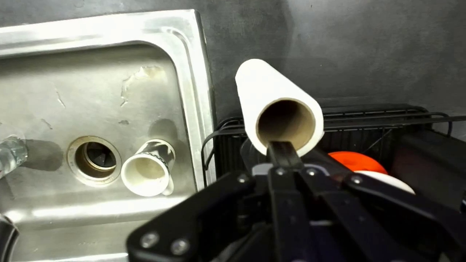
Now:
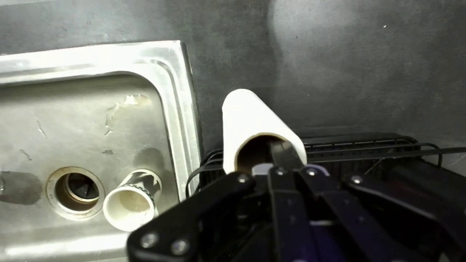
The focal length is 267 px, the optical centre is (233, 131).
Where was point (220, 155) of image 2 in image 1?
[234, 123]
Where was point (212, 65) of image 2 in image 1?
[225, 35]
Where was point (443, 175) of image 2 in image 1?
[452, 143]
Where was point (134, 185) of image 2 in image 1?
[150, 153]
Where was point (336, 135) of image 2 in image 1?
[348, 106]
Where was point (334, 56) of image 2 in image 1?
[349, 26]
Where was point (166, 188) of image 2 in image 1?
[179, 157]
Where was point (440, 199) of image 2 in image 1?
[446, 166]
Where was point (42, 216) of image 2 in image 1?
[63, 182]
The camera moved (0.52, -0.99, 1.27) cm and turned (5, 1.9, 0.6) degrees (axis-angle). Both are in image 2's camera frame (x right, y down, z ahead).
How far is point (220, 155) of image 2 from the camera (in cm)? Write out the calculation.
Match in image 1: (234, 123)
Lens distortion: small
Without the rotation = (234, 123) rotated by (-5, -1.9, -0.6) degrees = (225, 146)
Disparity in y = 146 - 155 = -9 px, too small to triangulate
Estimated depth ≈ 33.8 cm
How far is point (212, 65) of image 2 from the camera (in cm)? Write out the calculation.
Match in image 1: (225, 35)
Lens distortion: small
Without the rotation = (225, 35) rotated by (-5, -1.9, -0.6) degrees = (216, 61)
Disparity in x = 216 - 212 = 4 px, too small to triangulate
Estimated depth ≈ 35.2 cm
